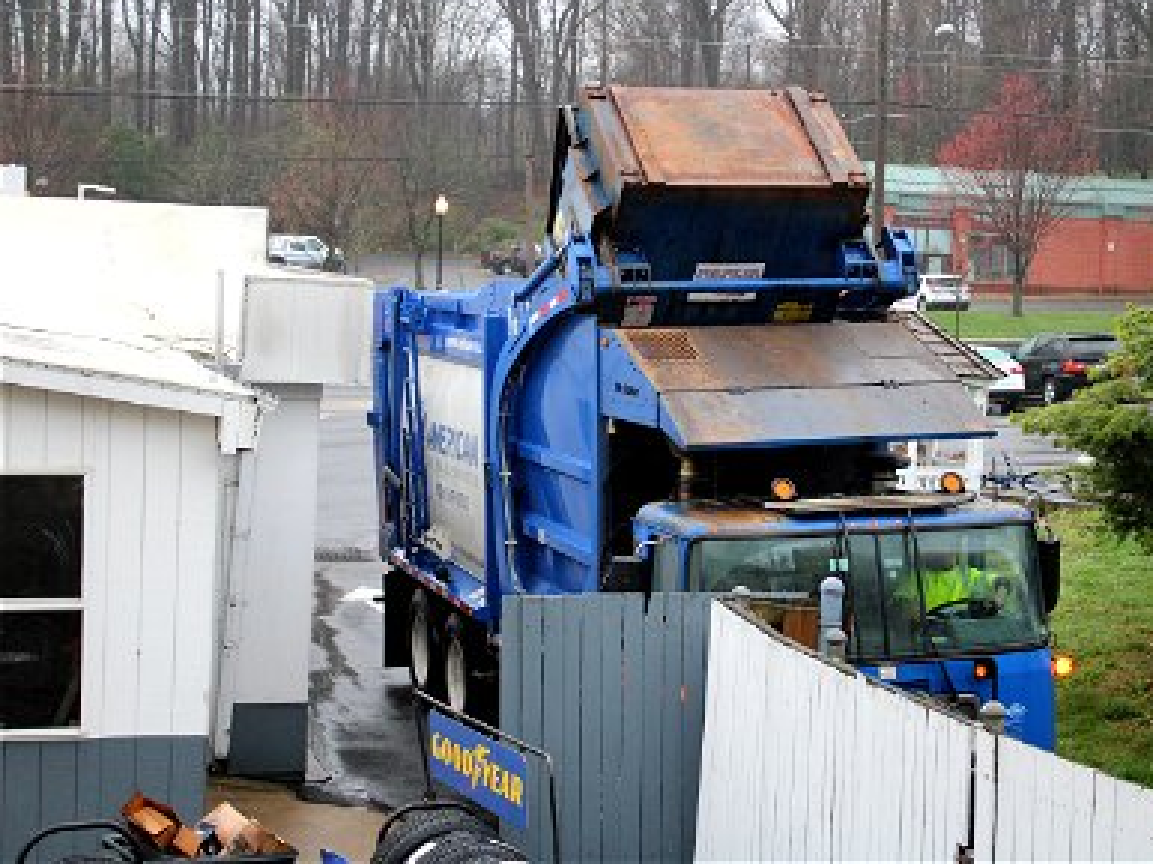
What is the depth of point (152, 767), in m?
10.22
